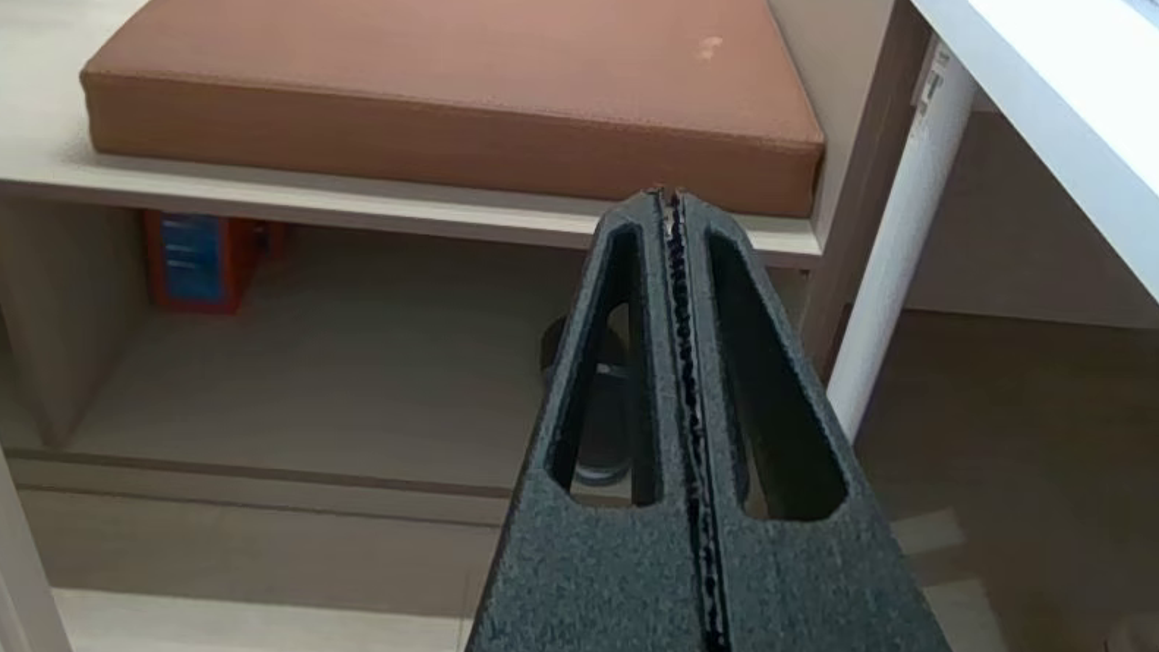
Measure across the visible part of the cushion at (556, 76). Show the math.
Physical size ≈ 66.4 cm
Opposite edges: (114, 36), (810, 100)
Apparent size = √((810 - 114)² + (100 - 36)²) = 699 px
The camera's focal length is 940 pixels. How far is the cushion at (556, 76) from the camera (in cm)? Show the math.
Depth = focal length · physical size / apparent size = 940 · 66.4 / 699 = 89.3 cm
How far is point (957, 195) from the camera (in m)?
1.37
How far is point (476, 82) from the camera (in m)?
0.87
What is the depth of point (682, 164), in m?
0.87
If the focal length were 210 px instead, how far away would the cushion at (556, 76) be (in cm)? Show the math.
Depth = focal length · physical size / apparent size = 210 · 66.4 / 699 = 19.9 cm
